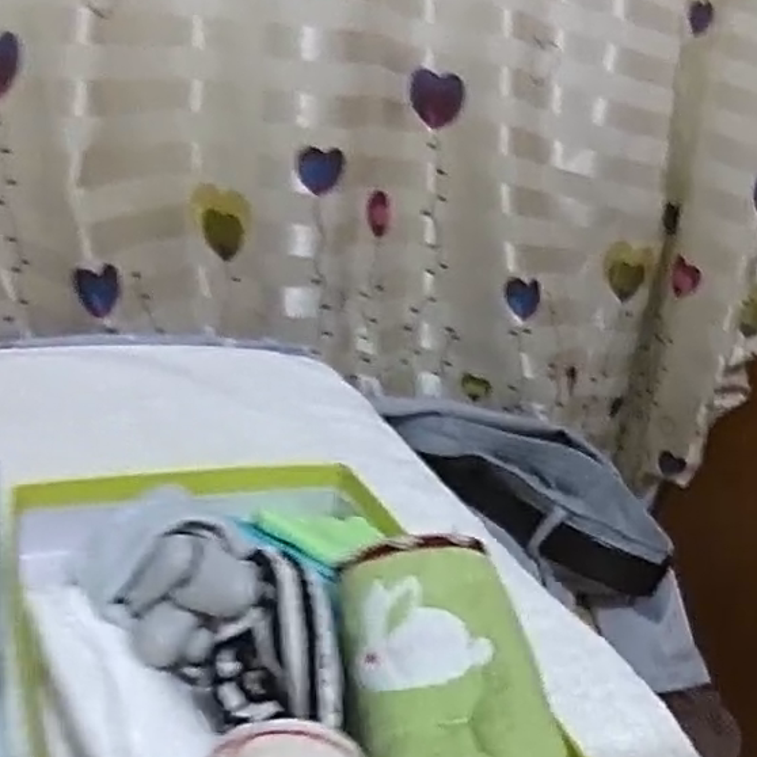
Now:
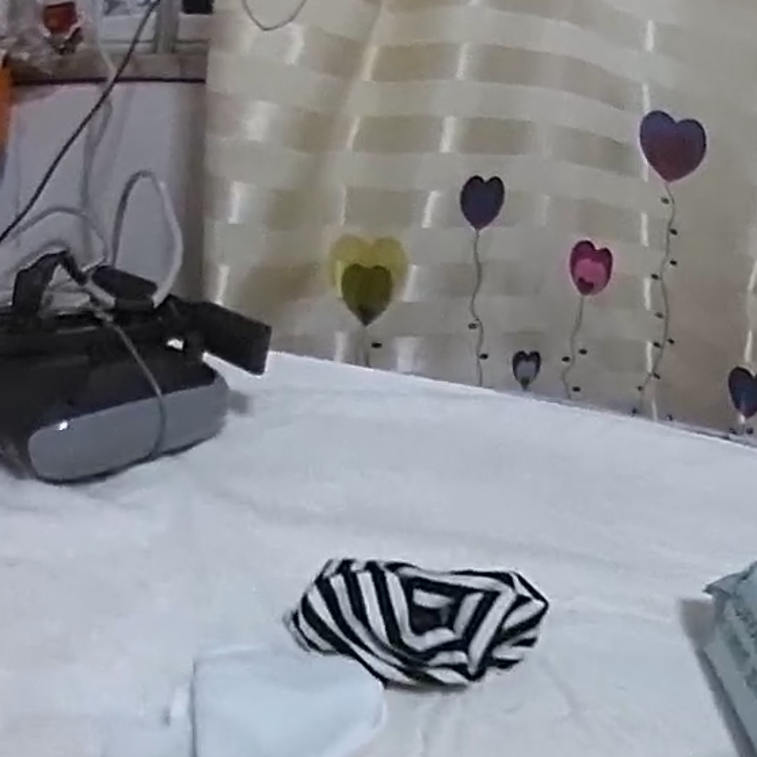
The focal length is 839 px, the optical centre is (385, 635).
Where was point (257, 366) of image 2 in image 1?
out of view
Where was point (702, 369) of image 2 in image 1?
[57, 281]
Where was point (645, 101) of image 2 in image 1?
out of view
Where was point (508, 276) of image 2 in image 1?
out of view
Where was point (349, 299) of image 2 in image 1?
out of view
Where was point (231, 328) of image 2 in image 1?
out of view
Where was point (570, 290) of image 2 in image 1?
out of view
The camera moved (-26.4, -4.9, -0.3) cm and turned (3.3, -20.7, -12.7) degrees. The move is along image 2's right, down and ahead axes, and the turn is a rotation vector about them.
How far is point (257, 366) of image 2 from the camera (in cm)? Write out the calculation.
Same point in image 1: out of view, so can't triangulate
Depth by eye ~ 42.8 cm
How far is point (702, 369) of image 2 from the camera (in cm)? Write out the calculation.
Same point in image 1: (57, 281)
Lens distortion: too large to triangulate
Depth by eye ~ 70.7 cm
